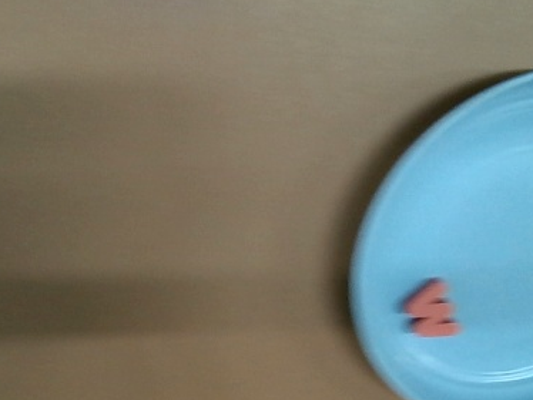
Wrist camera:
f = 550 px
Where the blue plate at (526, 249) is the reference, is the red letter at (429, 306) right or left of it in the photo? Answer in JSON. Answer: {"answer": "left"}
Does the red letter at (429, 306) measure less than 0.05 m in width? Answer in JSON. Answer: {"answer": true}
